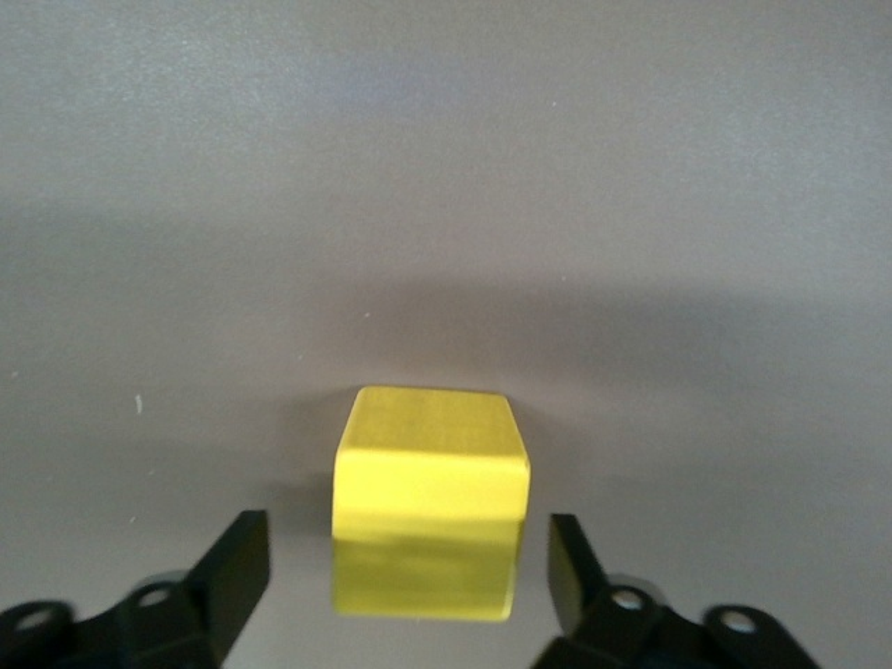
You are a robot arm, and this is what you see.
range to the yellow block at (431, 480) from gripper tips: 3.6cm
